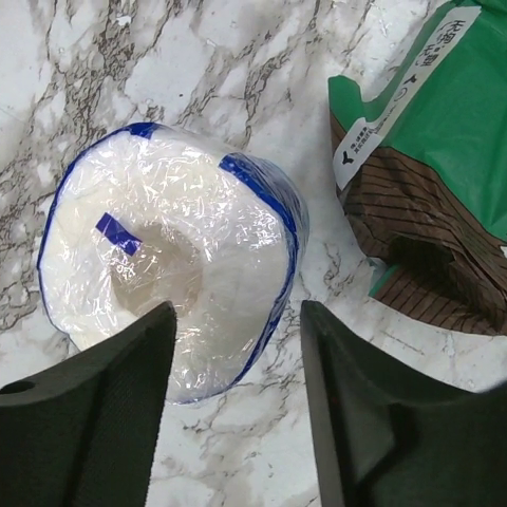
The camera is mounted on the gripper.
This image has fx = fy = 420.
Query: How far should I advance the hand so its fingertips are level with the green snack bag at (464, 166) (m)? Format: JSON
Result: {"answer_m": 0.057}
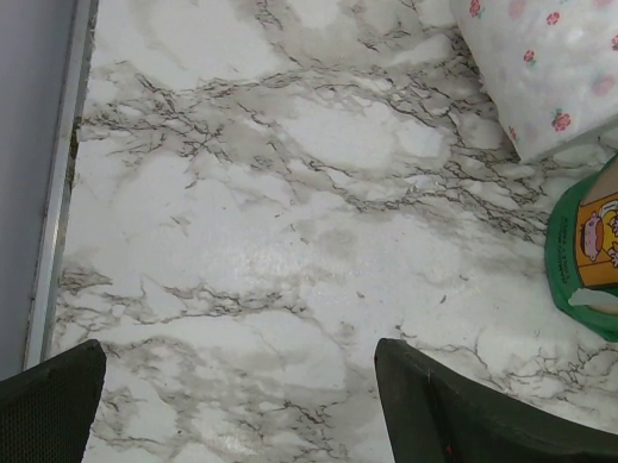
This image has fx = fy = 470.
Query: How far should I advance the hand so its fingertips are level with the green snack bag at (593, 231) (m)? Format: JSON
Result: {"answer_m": 0.104}
